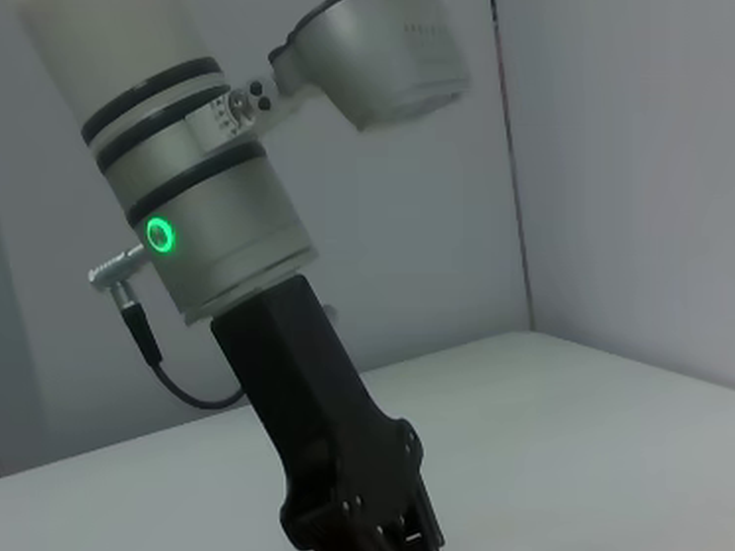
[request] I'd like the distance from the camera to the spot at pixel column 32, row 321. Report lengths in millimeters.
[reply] 844 mm, roughly.
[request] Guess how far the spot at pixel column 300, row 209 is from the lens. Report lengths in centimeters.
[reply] I'd estimate 89.4 cm.
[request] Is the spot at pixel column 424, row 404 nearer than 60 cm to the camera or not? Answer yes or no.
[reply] no
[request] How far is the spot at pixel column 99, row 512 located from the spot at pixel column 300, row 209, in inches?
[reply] My estimate is 11.5 in.
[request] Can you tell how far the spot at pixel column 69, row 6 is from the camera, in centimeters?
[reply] 39.1 cm from the camera.
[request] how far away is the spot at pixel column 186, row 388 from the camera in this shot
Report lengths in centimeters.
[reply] Roughly 88.9 cm from the viewpoint.
